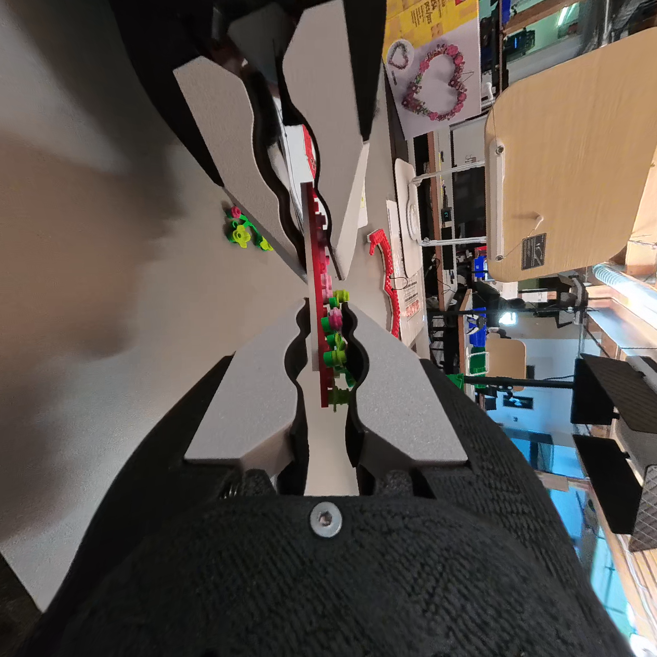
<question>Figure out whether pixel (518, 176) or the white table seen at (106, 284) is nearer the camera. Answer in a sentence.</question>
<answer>The nearer to the camera, of the white table seen at (106, 284) and pixel (518, 176), is the white table seen at (106, 284).</answer>
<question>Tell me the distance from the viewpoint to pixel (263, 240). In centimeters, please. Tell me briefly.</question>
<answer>Pixel (263, 240) lies at roughly 21.3 cm from the camera.</answer>
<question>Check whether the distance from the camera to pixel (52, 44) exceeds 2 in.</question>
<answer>yes</answer>
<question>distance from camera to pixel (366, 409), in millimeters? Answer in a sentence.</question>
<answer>From the viewpoint of this photo, pixel (366, 409) is 76 mm away.</answer>
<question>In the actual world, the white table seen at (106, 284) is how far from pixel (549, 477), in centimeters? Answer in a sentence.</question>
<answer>From the white table seen at (106, 284) to pixel (549, 477) it is 623.0 cm.</answer>
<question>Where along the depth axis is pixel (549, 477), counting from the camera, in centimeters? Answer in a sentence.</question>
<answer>Seen from the camera, pixel (549, 477) lies at a depth of 449.7 cm.</answer>
